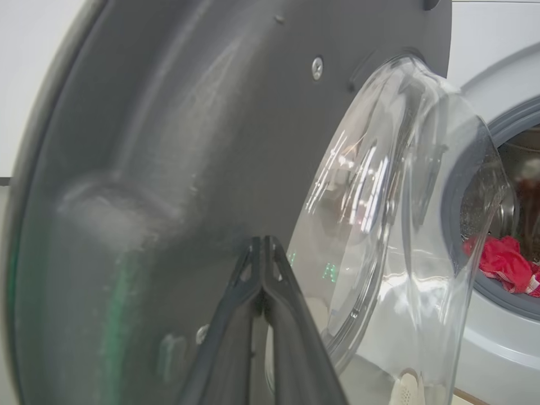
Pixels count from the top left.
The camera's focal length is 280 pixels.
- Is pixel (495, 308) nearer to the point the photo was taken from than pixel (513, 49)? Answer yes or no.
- no
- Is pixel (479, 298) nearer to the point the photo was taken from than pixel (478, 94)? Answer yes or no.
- no
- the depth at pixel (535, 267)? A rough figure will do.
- 18 inches
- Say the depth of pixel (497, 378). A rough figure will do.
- 17 inches
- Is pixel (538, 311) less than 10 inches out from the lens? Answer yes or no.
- no
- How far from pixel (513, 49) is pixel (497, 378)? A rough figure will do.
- 20 inches
